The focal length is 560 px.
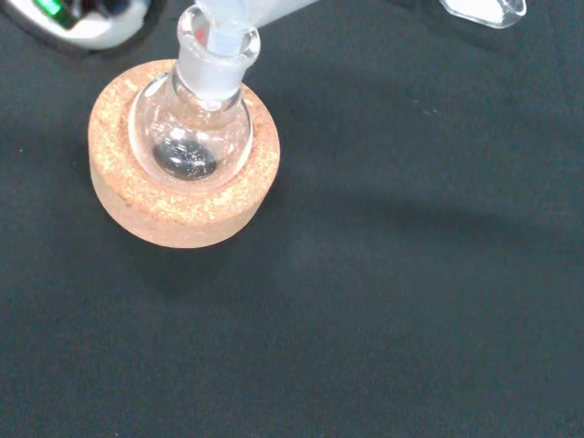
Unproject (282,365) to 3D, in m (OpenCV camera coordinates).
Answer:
(-0.005, 0.062, 0.235)

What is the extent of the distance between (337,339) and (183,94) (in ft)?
0.408

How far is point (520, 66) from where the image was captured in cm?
35.7

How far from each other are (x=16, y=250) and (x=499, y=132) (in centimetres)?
26.1

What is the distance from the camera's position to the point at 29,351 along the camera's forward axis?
209 mm

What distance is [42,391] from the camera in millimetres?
205

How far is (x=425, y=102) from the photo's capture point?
320 millimetres

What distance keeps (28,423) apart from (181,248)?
0.086m

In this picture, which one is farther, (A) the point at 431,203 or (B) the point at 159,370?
(A) the point at 431,203

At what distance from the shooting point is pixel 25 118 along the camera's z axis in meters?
0.243

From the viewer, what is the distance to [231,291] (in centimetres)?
24.1

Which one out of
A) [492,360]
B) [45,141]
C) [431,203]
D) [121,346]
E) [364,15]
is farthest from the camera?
[364,15]

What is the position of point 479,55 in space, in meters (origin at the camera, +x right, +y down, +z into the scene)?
(0.115, -0.103, 0.349)

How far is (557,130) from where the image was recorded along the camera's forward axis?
0.344 m

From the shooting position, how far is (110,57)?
26.7cm

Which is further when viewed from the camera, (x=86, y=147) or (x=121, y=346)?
(x=86, y=147)

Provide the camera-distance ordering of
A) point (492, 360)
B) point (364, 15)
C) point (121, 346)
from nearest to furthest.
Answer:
point (121, 346)
point (492, 360)
point (364, 15)

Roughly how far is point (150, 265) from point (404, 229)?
126 mm

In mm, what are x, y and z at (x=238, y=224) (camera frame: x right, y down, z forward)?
(-24, 2, 241)

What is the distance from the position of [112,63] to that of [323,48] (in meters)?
0.114

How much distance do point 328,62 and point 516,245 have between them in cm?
14.2

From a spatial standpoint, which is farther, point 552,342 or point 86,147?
point 552,342

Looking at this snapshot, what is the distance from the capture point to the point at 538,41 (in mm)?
373
